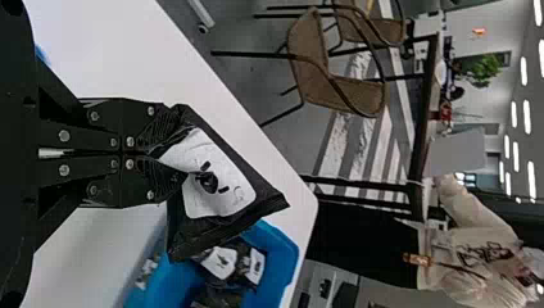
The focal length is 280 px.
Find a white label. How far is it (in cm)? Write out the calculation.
Location: (220, 262)
Endpoints: (213, 272), (232, 249)
Apparent span = √((232 - 213)² + (272 - 249)²) = 30 px
Actual span ≈ 4.9 cm
Distance from the camera = focal length × actual span / apparent span = 280 × 4.9 / 30 = 45.7 cm
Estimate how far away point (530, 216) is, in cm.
148.0
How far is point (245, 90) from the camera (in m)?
1.698
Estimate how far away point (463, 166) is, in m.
1.150
